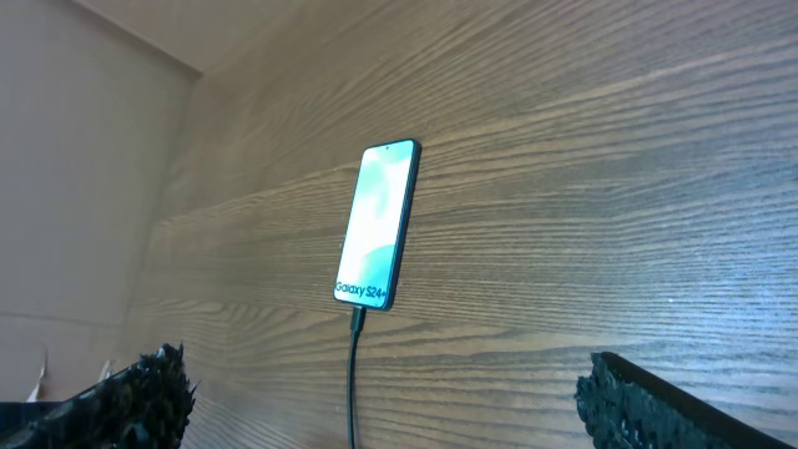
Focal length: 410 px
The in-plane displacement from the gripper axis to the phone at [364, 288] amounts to 1.2 inches to the left and 5.3 inches down.
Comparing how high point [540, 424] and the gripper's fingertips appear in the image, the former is lower.
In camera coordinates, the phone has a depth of 14.4 inches.
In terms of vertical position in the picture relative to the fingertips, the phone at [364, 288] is further up.
